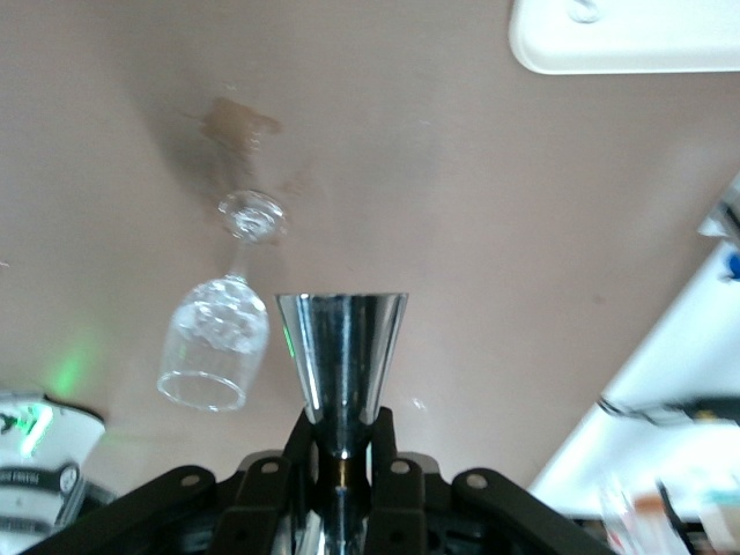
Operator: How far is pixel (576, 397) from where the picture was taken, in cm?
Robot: 74.5 centimetres or so.
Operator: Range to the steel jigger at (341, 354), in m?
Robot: I'd say 0.124 metres.
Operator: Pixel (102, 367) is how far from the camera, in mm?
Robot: Somewhere near 720 millimetres.
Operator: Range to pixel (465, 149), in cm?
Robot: About 38.9 centimetres.
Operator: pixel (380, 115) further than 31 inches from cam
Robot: No.
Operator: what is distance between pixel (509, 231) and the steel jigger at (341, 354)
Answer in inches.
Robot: approx 14.8 inches
